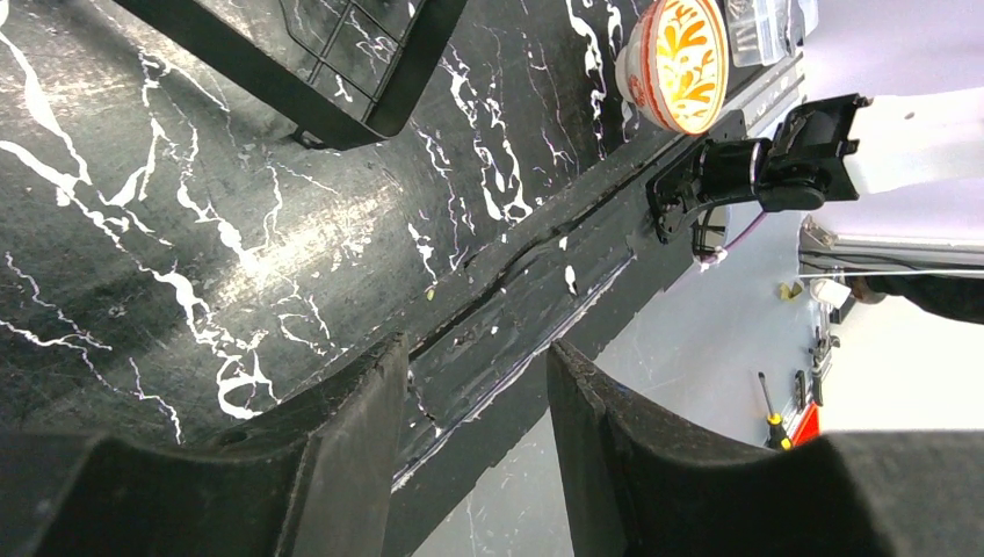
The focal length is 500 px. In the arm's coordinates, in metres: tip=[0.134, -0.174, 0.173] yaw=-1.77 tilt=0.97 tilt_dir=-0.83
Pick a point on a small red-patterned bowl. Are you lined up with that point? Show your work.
Small red-patterned bowl: pixel (685, 60)
Spot straight below the gripper: (281, 282)
Gap right in the picture: about 0.349 m
Gap up in the picture: about 0.172 m
Picture right, in the arm's axes = (cos(yaw), sin(yaw)) = (cos(-1.77), sin(-1.77)) = (-0.198, -0.980)
Picture up, in the arm's axes = (-sin(yaw), cos(yaw)) = (0.980, -0.198)
Move = gap right * picture right + gap up * picture up = 0.349 * (-0.198, -0.980) + 0.172 * (0.980, -0.198) = (0.099, -0.376) m
Target = tip + move = (0.134, -0.174) + (0.099, -0.376) = (0.233, -0.550) m
Length of the move = sqrt(0.099^2 + (-0.376)^2) = 0.389 m
Lined up (within 0.02 m)? 0.389 >= 0.02, so no
